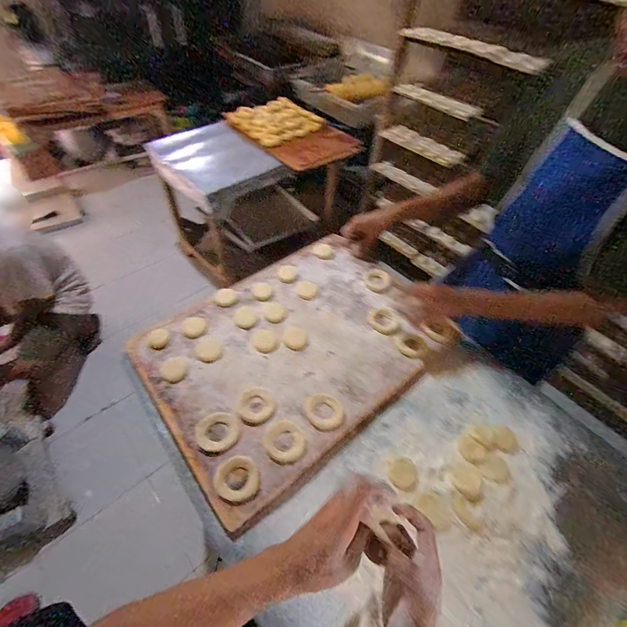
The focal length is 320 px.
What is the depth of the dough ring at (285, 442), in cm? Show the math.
Endpoints: (284, 419), (284, 465)
Actual span: about 7.7 cm
Span in the image = 465 - 419 = 46 px
Depth = focal length * actual span / span in the image = 320 * 7.7 / 46 = 53.6 cm
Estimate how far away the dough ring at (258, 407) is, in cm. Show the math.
Endpoints: (237, 407), (276, 407)
Actual span: about 7.1 cm
Span in the image = 276 - 237 = 39 px
Depth = focal length * actual span / span in the image = 320 * 7.1 / 39 = 58.3 cm
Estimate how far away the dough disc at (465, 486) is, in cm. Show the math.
Endpoints: (471, 465), (471, 503)
Actual span: about 6.2 cm
Span in the image = 503 - 465 = 38 px
Depth = focal length * actual span / span in the image = 320 * 6.2 / 38 = 52.2 cm
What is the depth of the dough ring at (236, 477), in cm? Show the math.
Endpoints: (236, 455), (236, 505)
Actual span: about 7.9 cm
Span in the image = 505 - 455 = 50 px
Depth = focal length * actual span / span in the image = 320 * 7.9 / 50 = 50.6 cm
